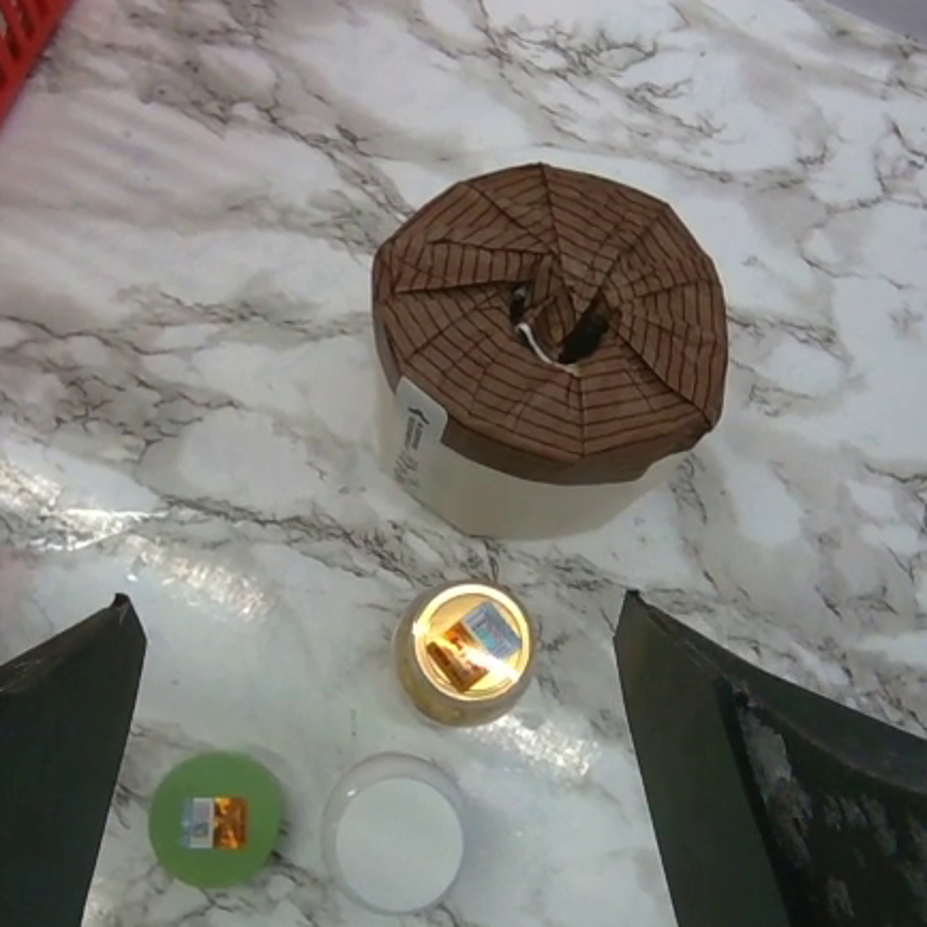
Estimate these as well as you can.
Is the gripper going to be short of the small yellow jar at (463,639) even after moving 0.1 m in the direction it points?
No
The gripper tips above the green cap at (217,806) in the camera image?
Yes
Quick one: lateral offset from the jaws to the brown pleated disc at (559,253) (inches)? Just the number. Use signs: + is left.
-2
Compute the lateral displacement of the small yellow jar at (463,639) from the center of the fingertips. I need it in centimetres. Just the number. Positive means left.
-2
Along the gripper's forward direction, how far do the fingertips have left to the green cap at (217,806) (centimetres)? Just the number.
4
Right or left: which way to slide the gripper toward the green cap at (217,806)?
left
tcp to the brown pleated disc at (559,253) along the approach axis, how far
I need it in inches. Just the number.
6
